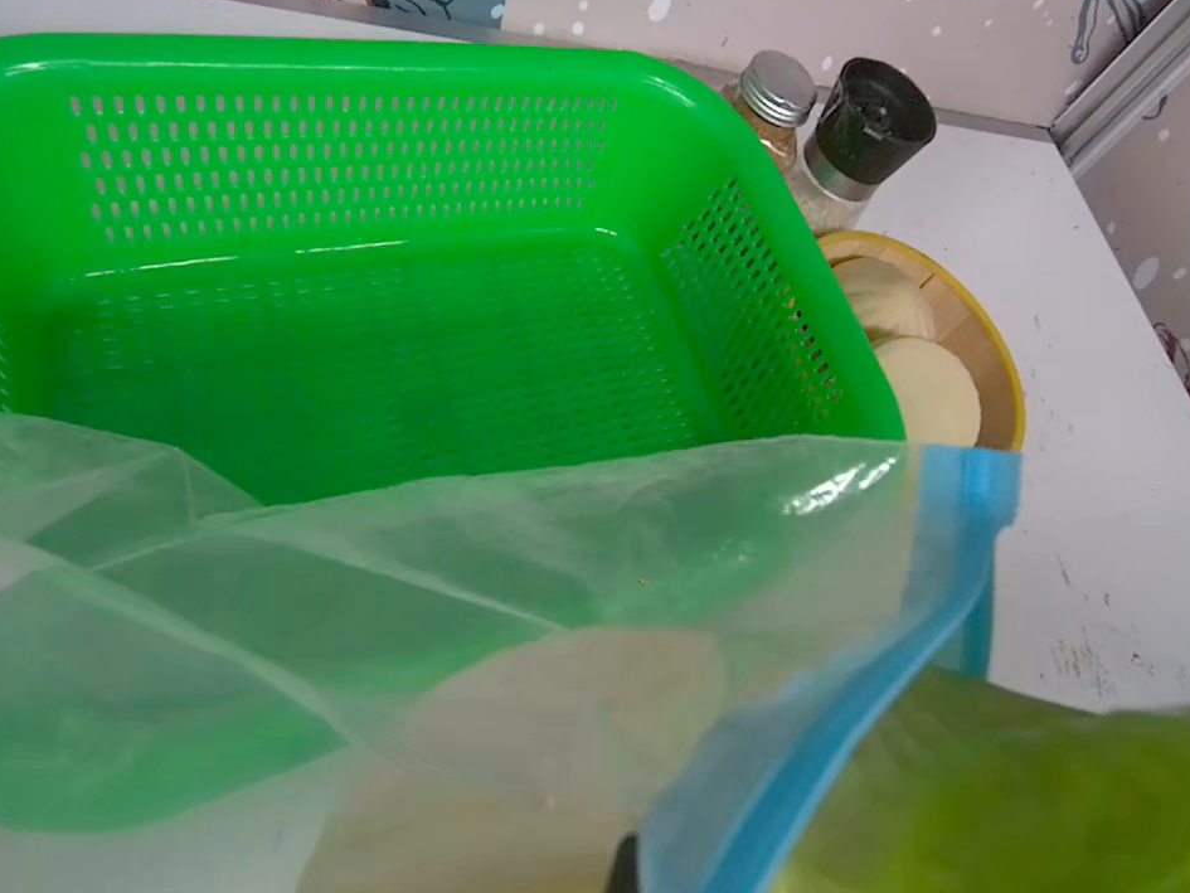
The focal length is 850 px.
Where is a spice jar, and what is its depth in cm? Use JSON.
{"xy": [879, 119], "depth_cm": 46.7}
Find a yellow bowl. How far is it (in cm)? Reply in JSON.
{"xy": [1005, 396], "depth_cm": 49.8}
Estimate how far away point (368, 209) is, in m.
0.428
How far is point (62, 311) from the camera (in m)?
0.366
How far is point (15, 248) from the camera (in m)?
0.342
